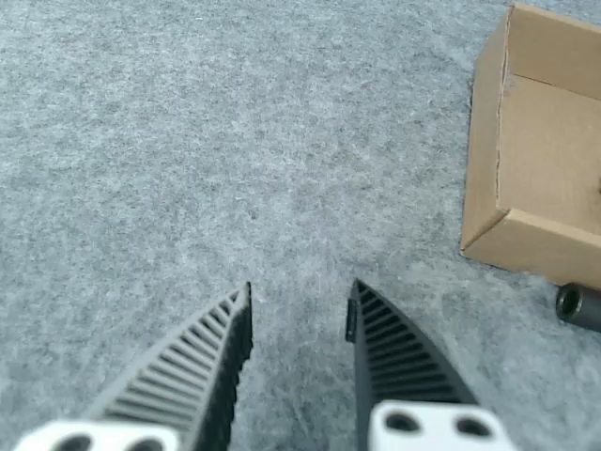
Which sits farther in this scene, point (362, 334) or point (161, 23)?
point (161, 23)

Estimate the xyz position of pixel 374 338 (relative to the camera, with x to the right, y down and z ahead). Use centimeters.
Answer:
(1.9, 2.9, 11.1)

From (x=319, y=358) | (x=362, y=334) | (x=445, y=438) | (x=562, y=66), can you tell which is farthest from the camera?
(x=562, y=66)

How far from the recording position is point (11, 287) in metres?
0.193

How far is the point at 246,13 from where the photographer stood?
0.952 ft

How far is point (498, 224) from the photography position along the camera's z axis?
0.608 ft

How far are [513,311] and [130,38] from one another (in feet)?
0.898

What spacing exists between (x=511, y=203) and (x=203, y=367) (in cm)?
20.5

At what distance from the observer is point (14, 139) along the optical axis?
22.9 cm

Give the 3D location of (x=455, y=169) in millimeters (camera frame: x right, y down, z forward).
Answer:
(89, -35, 245)

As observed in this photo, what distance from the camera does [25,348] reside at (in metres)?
0.182

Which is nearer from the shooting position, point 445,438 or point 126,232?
point 445,438

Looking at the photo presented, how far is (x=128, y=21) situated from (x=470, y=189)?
0.781 ft

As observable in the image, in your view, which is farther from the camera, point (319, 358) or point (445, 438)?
point (319, 358)

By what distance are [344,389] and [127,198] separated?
0.465 feet

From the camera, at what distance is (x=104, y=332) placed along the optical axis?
0.615 ft

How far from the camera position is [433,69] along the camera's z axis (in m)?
0.282

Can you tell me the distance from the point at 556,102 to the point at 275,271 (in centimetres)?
21.9

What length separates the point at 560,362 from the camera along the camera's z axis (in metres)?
0.194

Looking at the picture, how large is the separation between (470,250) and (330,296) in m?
0.074

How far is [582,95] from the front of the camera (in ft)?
0.934

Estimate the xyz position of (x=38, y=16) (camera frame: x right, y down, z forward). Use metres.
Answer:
(-0.169, -0.137, 0.272)

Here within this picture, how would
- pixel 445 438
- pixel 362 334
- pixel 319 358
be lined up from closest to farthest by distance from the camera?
pixel 445 438 → pixel 362 334 → pixel 319 358
